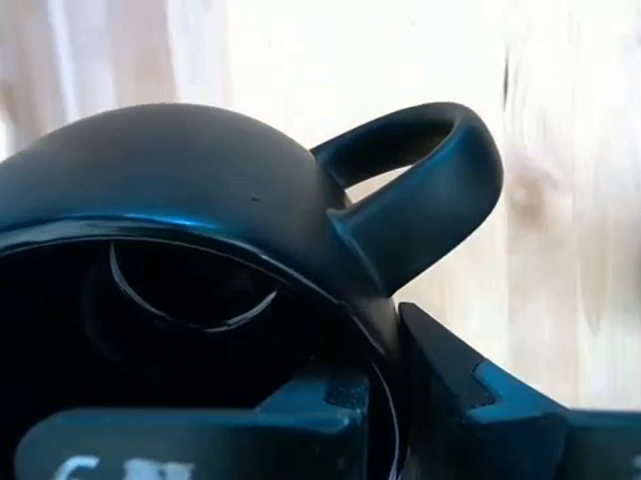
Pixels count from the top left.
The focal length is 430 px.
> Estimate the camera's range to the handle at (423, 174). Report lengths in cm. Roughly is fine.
9cm
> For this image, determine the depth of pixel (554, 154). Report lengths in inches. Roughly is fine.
11in
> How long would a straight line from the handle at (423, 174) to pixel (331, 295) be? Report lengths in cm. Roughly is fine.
3cm
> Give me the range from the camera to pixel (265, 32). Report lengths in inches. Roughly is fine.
12in
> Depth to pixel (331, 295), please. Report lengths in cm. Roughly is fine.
7cm
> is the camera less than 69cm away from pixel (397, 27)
Yes
